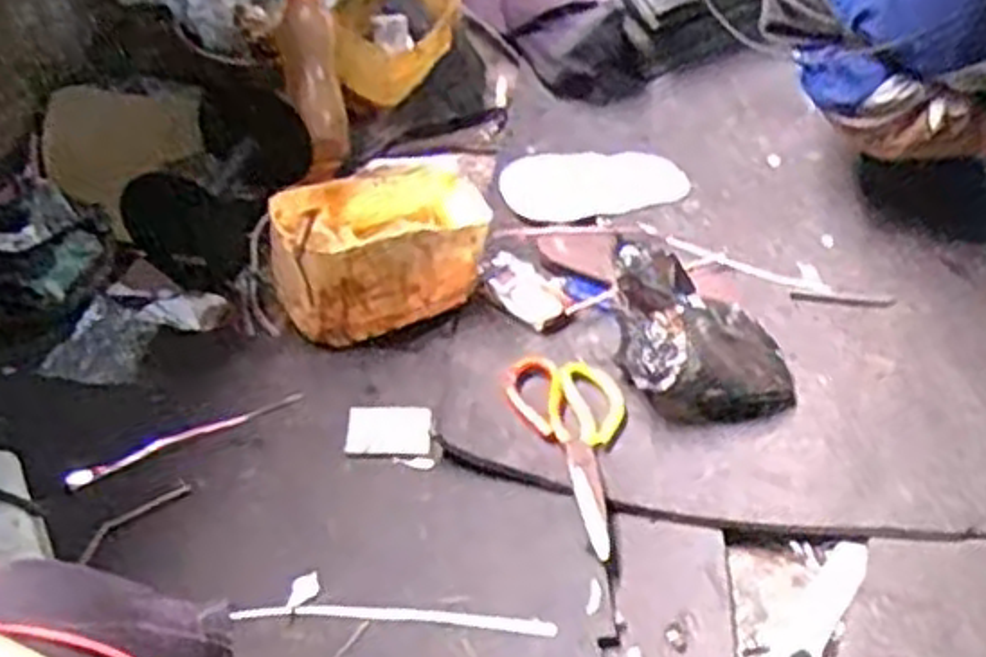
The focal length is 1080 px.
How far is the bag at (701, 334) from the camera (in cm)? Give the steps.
Opposite edges: (612, 254), (795, 404)
Actual span ≈ 23.1 cm
Span in the image = sqrt((795 - 612)^2 + (404 - 254)^2) = 237 px
Distance = focal length * actual span / span in the image = 1080 * 23.1 / 237 = 105.3 cm
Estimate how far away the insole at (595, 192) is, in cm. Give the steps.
Opposite edges: (499, 191), (691, 182)
Actual span ≈ 22.6 cm
Span in the image = sqrt((691 - 499)^2 + (191 - 182)^2) = 192 px
Distance = focal length * actual span / span in the image = 1080 * 22.6 / 192 = 127.1 cm
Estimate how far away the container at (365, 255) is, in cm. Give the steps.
Opposite edges: (268, 230), (491, 230)
Actual span ≈ 21.3 cm
Span in the image = 491 - 268 = 223 px
Distance = focal length * actual span / span in the image = 1080 * 21.3 / 223 = 103.2 cm
